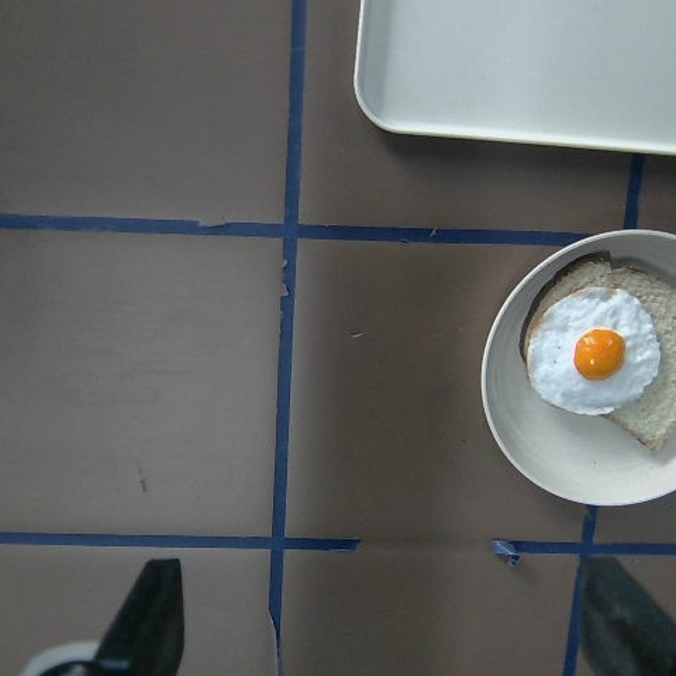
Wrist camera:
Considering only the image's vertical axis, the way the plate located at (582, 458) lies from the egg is down.
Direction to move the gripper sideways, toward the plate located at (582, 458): right.
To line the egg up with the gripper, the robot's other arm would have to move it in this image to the left.
